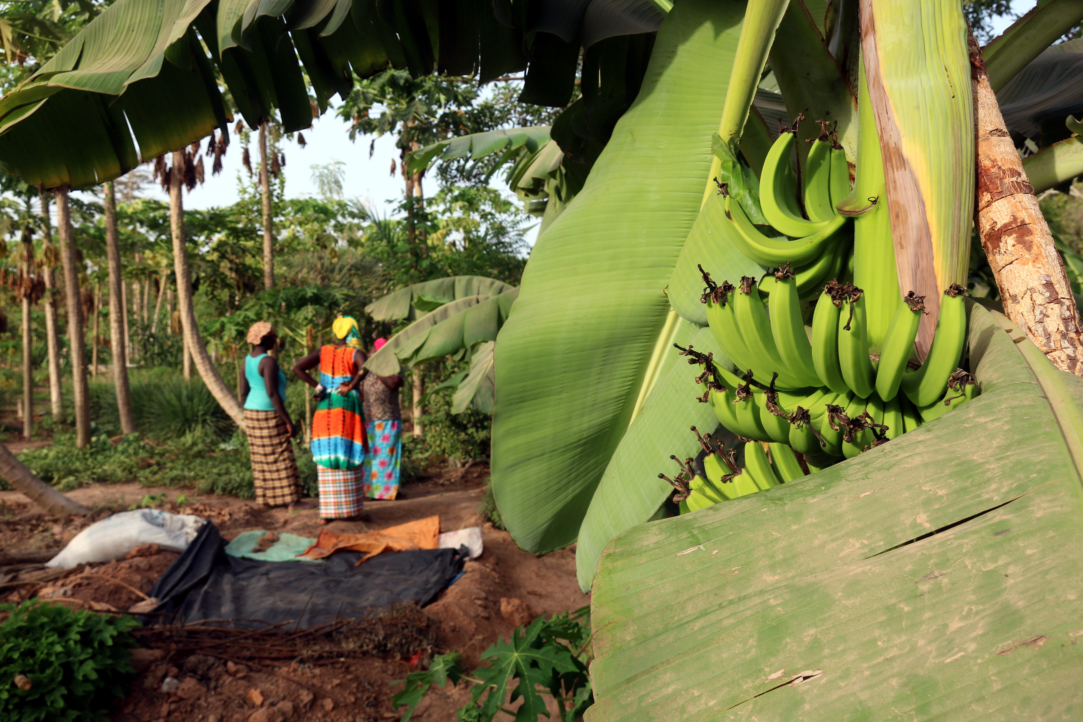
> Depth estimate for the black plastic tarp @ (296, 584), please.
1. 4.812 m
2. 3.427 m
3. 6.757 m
1
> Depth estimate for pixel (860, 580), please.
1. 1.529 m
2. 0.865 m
1
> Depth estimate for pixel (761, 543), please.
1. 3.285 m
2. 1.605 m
2
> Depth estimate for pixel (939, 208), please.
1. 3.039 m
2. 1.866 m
2
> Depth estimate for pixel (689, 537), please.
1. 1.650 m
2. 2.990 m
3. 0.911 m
1
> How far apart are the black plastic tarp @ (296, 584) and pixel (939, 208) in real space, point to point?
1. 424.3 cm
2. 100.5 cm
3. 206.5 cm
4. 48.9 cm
1
